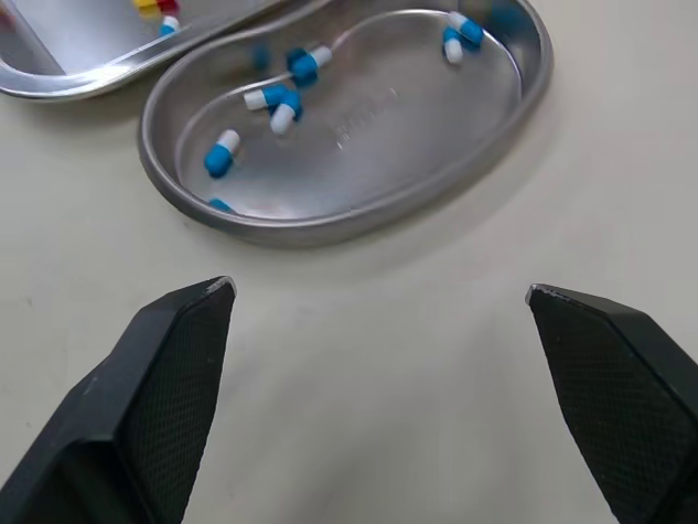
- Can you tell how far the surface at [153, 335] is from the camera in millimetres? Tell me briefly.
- That's 67 mm.
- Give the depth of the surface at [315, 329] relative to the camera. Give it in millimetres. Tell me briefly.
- The camera is 144 mm from the surface at [315, 329].
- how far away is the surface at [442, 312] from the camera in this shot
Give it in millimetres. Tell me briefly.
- Its depth is about 144 mm.
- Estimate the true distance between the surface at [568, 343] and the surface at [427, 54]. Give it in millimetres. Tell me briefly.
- Roughly 172 mm.
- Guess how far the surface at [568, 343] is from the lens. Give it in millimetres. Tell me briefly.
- 86 mm from the camera.
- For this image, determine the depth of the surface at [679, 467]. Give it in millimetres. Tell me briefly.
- About 58 mm.
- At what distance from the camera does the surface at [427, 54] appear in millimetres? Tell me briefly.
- It's about 210 mm away.
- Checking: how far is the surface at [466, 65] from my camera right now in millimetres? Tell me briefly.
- Its depth is about 205 mm.
